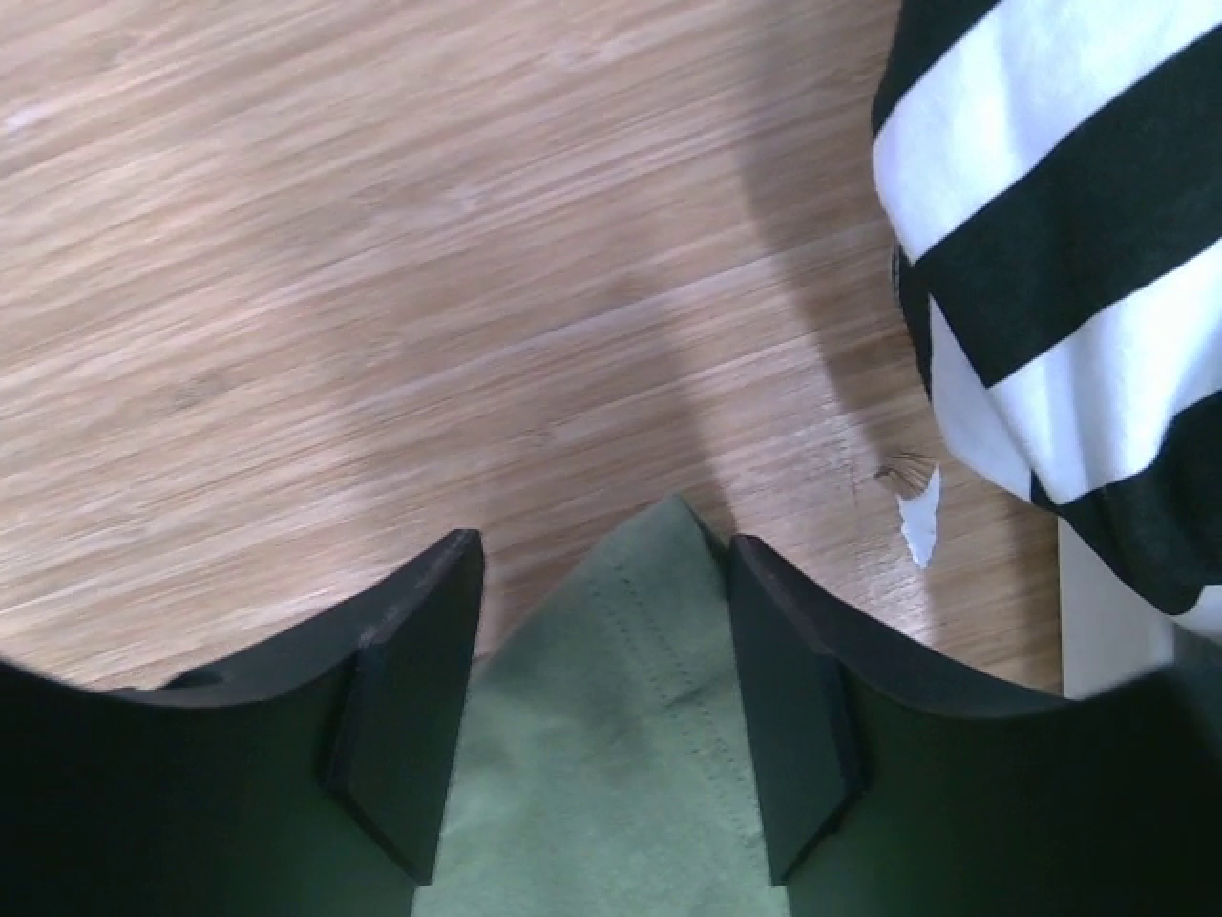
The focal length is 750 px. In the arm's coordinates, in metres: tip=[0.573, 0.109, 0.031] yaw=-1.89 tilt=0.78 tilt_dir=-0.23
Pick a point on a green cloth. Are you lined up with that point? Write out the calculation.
Green cloth: pixel (604, 791)
Going straight down, the gripper lands at: (602, 542)
Gap right in the image ≈ 0.000 m
Gap up in the image ≈ -0.058 m
Image right, in the arm's axes = (cos(yaw), sin(yaw)) = (cos(-1.89), sin(-1.89)) = (-0.314, -0.949)
Image up, in the arm's axes = (-sin(yaw), cos(yaw)) = (0.949, -0.314)
Move = gap right * image right + gap up * image up = 0.000 * (-0.314, -0.949) + (-0.058) * (0.949, -0.314) = (-0.055, 0.018) m
Goal = tip + move = (0.573, 0.109) + (-0.055, 0.018) = (0.518, 0.127) m
Length of the move = sqrt((-0.055)^2 + 0.018^2) = 0.058 m
Lined up (within 0.02 m)? 0.058 >= 0.02, so no
